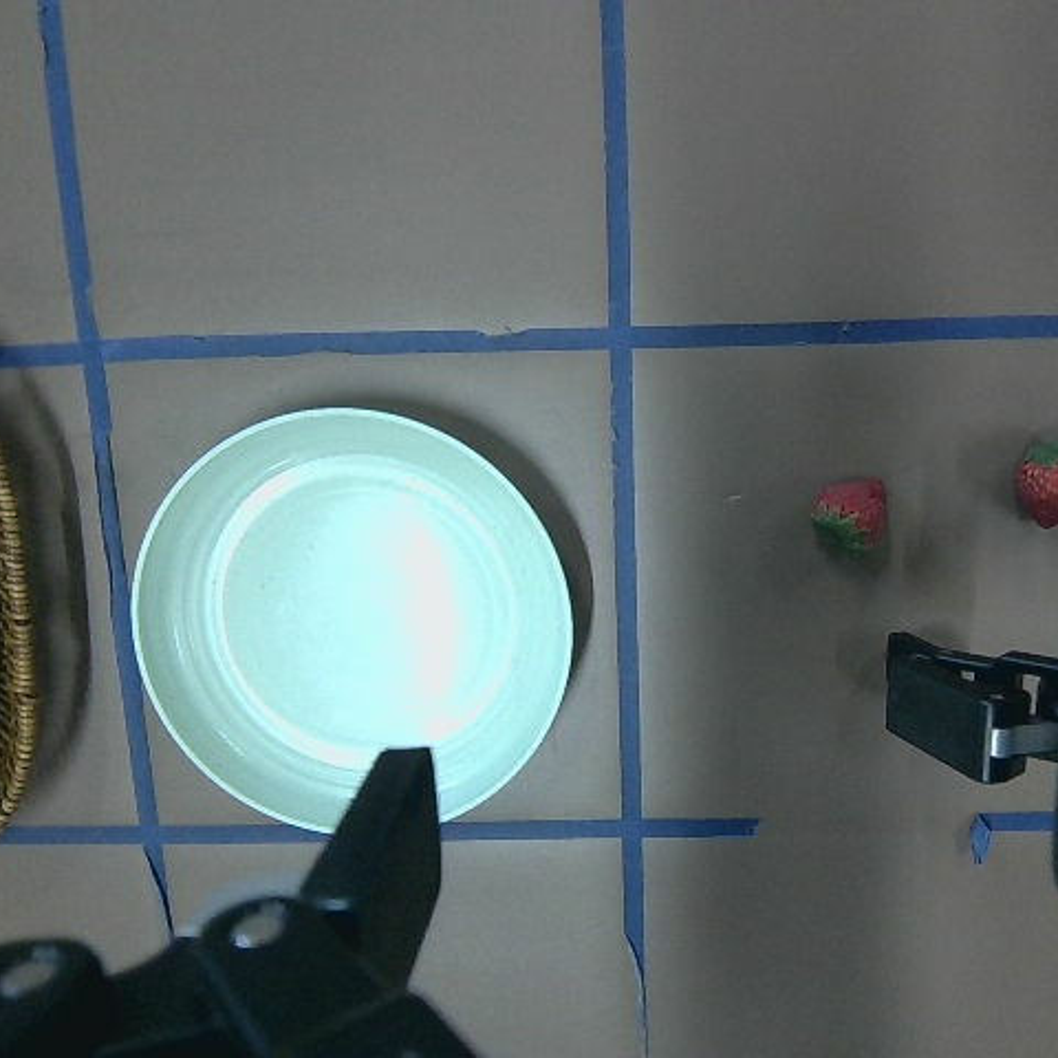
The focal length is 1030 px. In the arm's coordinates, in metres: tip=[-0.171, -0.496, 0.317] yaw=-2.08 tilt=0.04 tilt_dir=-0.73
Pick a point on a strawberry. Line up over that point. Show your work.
Strawberry: pixel (1052, 474)
Spot straight below the gripper: (705, 494)
Offset right in the picture ≈ 0.147 m
Offset up in the picture ≈ 0.010 m
Picture right, in the arm's axes = (cos(yaw), sin(yaw)) = (cos(-2.08), sin(-2.08)) = (-0.487, -0.873)
Picture up, in the arm's axes = (-sin(yaw), cos(yaw)) = (0.873, -0.487)
Move = offset right × picture right + offset up × picture up = 0.147 × (-0.487, -0.873) + 0.010 × (0.873, -0.487) = (-0.063, -0.133) m
New position = tip + move = (-0.171, -0.496) + (-0.063, -0.133) = (-0.234, -0.629) m
Length of the move = √((-0.063)² + (-0.133)²) = 0.147 m
Lined up already (within 0.02 m)? 0.147 ≥ 0.02, so no
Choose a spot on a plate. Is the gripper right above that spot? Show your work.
Plate: pixel (351, 594)
Spot straight below the gripper: (705, 494)
Offset right in the picture ≈ -0.164 m
Offset up in the picture ≈ -0.042 m
Picture right, in the arm's axes = (cos(yaw), sin(yaw)) = (cos(-2.08), sin(-2.08)) = (-0.487, -0.873)
Picture up, in the arm's axes = (-sin(yaw), cos(yaw)) = (0.873, -0.487)
Move = offset right × picture right + offset up × picture up = -0.164 × (-0.487, -0.873) + (-0.042) × (0.873, -0.487) = (0.043, 0.164) m
New position = tip + move = (-0.171, -0.496) + (0.043, 0.164) = (-0.128, -0.332) m
Length of the move = √(0.043² + 0.164²) = 0.170 m
Lined up (within 0.02 m)? 0.170 ≥ 0.02, so no
